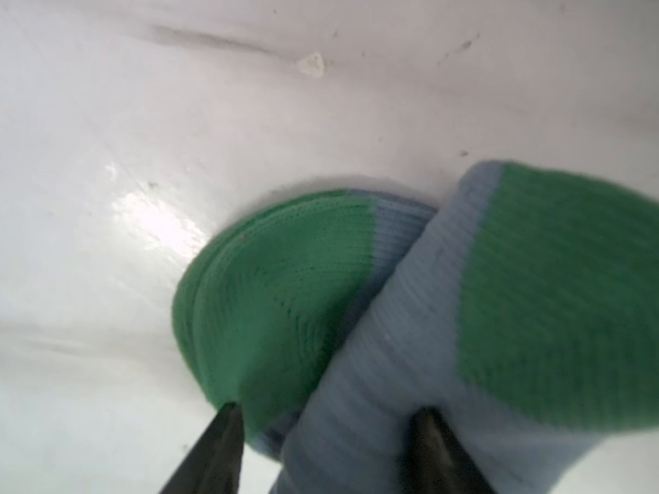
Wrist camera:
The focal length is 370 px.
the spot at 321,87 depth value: 9.2 centimetres
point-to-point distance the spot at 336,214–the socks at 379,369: 3.7 centimetres
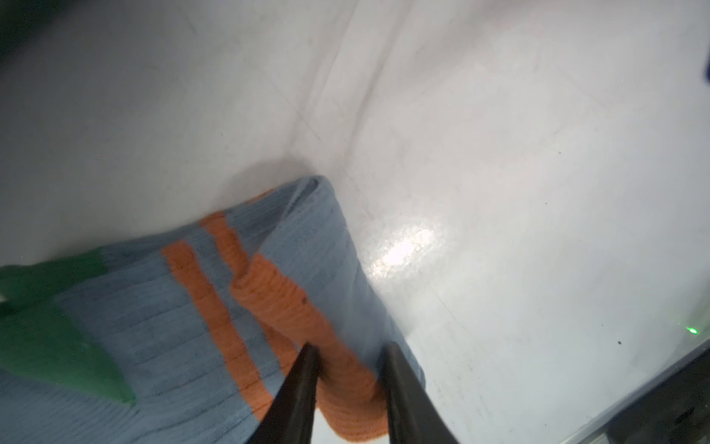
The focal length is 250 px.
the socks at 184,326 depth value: 9.5 centimetres
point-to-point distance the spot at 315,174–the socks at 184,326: 7.5 centimetres
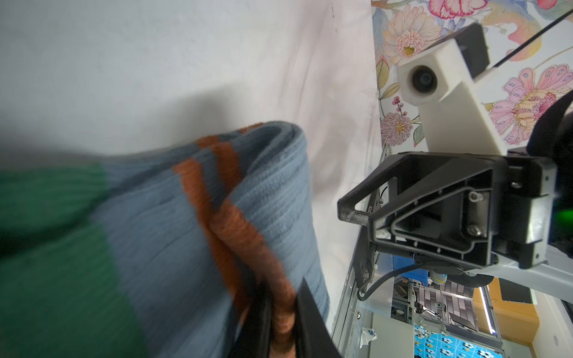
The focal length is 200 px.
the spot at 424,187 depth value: 13.0 centimetres
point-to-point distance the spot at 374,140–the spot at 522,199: 33.2 centimetres
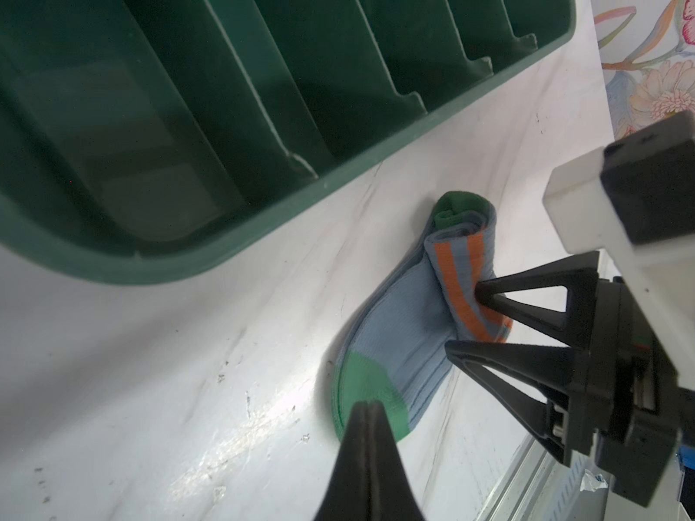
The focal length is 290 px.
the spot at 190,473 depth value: 14.2 centimetres
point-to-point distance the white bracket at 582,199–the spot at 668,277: 4.5 centimetres
